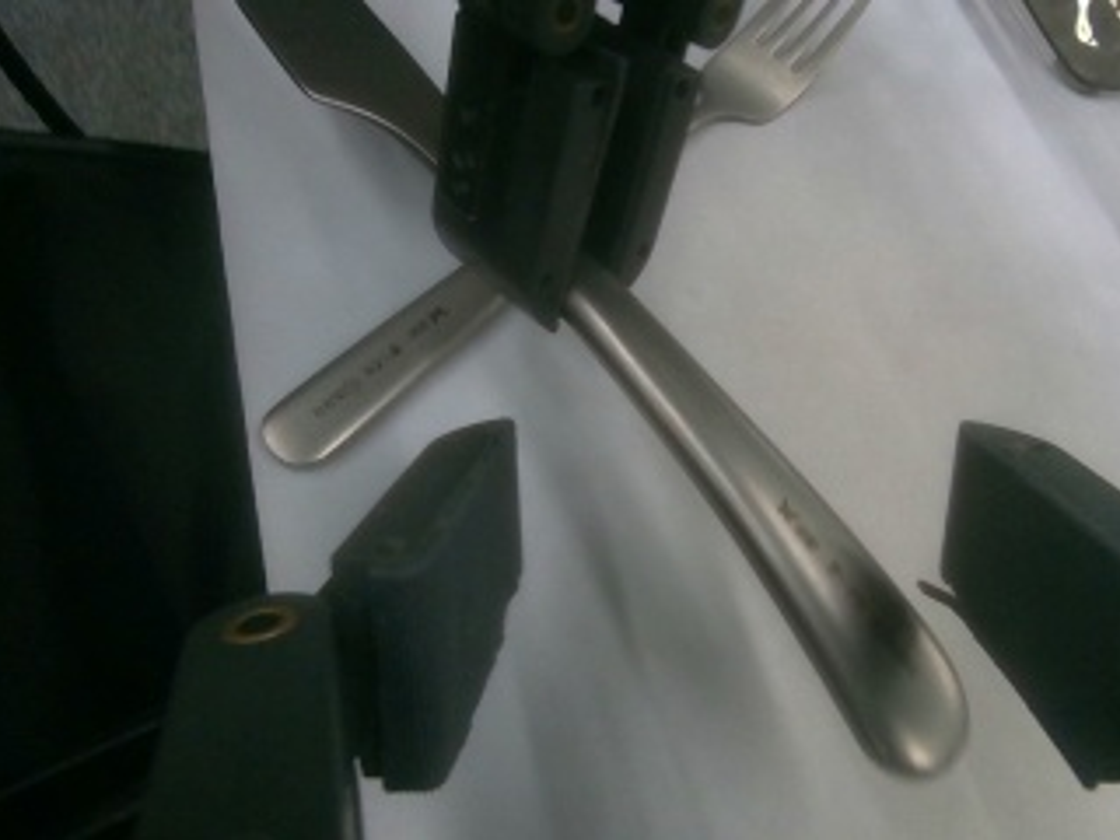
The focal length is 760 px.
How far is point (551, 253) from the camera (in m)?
0.088
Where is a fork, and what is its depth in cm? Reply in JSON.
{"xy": [764, 64], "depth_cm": 19.4}
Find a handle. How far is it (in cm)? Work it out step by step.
Location: (873, 649)
Endpoints: (614, 281), (947, 761)
Span in pixels = √((947 − 614)² + (761 − 281)²) = 584 px
Physical span ≈ 6.8 cm
Distance = focal length × physical span / span in pixels = 760 × 6.8 / 584 = 8.8 cm
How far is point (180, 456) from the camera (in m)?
0.160
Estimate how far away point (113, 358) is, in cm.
16.8
